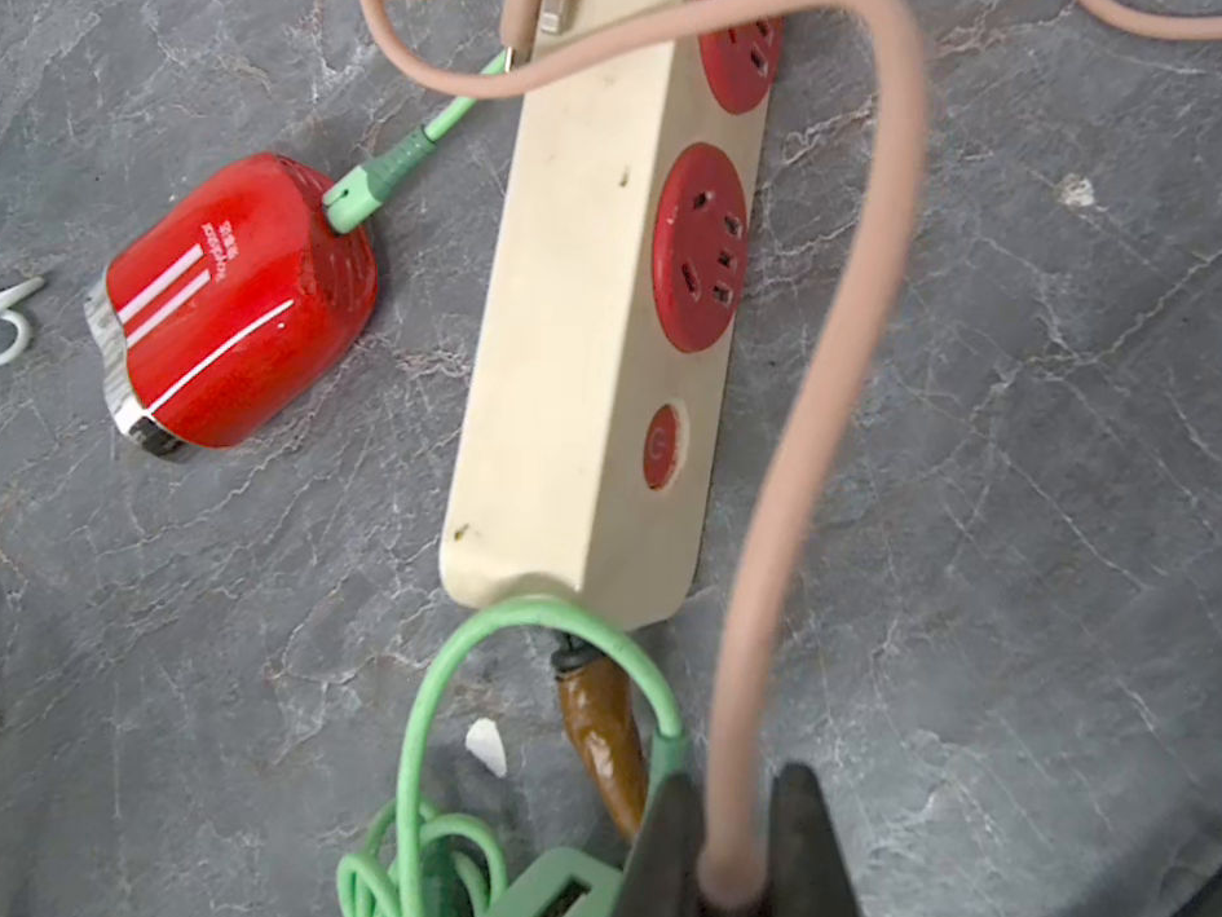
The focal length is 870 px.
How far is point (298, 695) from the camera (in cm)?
21.3
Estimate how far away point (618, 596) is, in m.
0.150
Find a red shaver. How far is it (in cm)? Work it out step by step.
Pixel: (235, 300)
Endpoints: (109, 407), (328, 225)
Size in the image = sqrt((328 - 109)**2 + (407 - 225)**2) = 285 px
Physical size ~ 6.7 cm
Depth = focal length * physical size / size in the image = 870 * 6.7 / 285 = 20.5 cm
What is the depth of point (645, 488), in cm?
15.6
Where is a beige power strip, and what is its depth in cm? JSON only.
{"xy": [590, 408], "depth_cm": 14.3}
